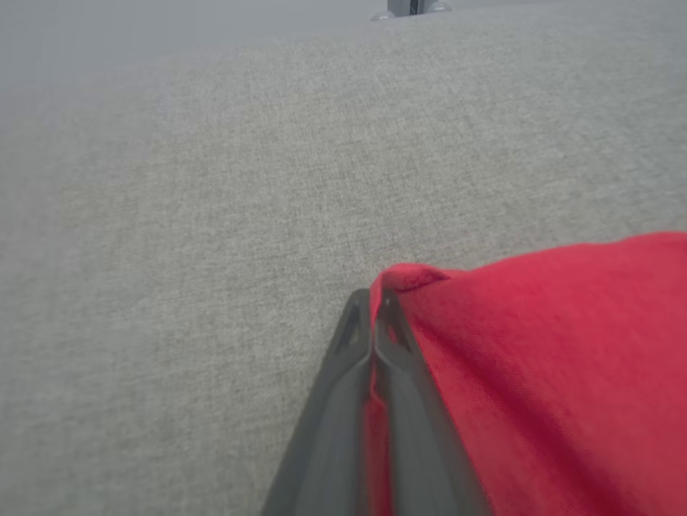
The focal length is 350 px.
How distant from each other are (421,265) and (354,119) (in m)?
0.078

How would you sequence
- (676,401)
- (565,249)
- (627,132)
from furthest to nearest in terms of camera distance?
1. (627,132)
2. (565,249)
3. (676,401)

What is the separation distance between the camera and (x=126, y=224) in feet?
0.410

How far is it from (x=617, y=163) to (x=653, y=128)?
0.032 metres

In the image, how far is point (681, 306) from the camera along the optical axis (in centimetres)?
8.1

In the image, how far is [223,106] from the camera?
0.528 feet

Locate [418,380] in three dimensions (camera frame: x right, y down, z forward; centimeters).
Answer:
(1.5, 2.5, 7.0)

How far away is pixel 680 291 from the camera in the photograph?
0.273 ft

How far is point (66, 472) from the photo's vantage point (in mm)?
83

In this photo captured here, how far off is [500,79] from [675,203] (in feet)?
0.299

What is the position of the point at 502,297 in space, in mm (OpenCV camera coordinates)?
(42, 11, 89)

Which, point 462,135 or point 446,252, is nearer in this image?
point 446,252

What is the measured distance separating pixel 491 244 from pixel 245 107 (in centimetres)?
11.9

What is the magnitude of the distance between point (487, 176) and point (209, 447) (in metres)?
0.118

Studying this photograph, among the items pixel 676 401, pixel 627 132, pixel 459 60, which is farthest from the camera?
pixel 459 60

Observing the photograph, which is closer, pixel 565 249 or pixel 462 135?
pixel 565 249

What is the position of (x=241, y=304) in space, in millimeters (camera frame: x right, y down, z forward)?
(-29, 14, 103)

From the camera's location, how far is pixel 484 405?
8.1 cm

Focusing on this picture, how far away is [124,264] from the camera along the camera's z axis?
116 mm

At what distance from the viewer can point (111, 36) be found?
1.438 ft

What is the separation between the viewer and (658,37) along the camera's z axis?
17.8 cm

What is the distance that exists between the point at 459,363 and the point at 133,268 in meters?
0.101

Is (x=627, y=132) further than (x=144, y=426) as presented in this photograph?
Yes
